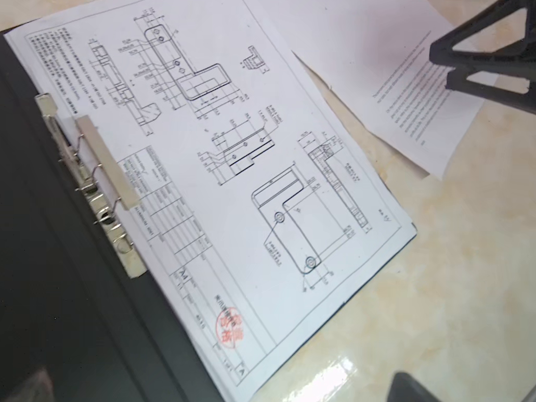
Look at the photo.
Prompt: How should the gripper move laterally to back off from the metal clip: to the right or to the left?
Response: right

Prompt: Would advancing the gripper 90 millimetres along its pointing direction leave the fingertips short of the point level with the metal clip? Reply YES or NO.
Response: YES

